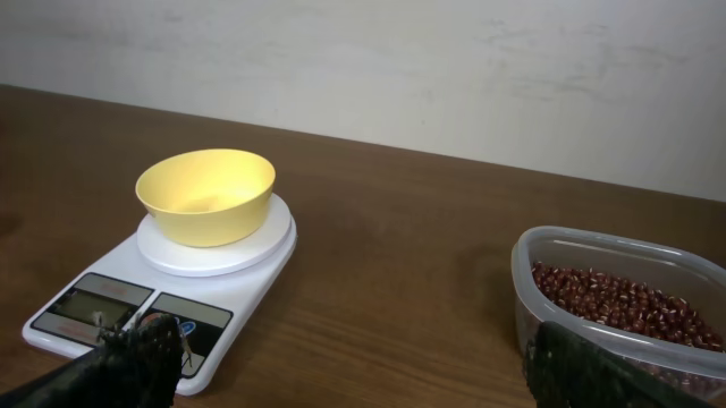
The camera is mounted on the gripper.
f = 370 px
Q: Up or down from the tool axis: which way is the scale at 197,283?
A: down
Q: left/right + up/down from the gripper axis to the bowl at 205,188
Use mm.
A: 163 mm left, then 75 mm down
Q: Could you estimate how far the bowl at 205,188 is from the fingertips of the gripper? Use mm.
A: 335 mm
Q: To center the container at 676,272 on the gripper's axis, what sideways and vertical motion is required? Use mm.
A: 254 mm right, then 102 mm down
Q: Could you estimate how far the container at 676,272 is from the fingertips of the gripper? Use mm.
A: 325 mm
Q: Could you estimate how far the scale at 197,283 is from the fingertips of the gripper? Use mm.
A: 253 mm
